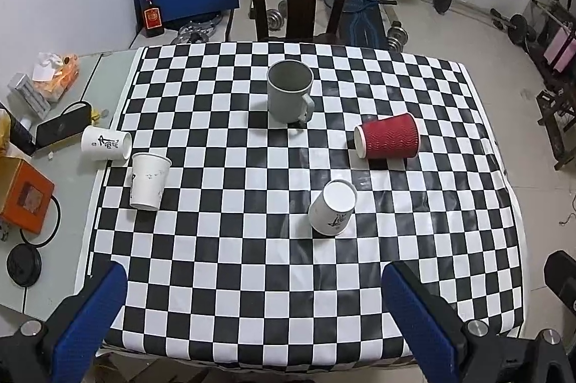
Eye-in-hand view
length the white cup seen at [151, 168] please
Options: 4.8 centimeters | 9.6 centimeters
9.6 centimeters
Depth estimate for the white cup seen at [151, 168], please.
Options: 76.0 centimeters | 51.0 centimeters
51.0 centimeters
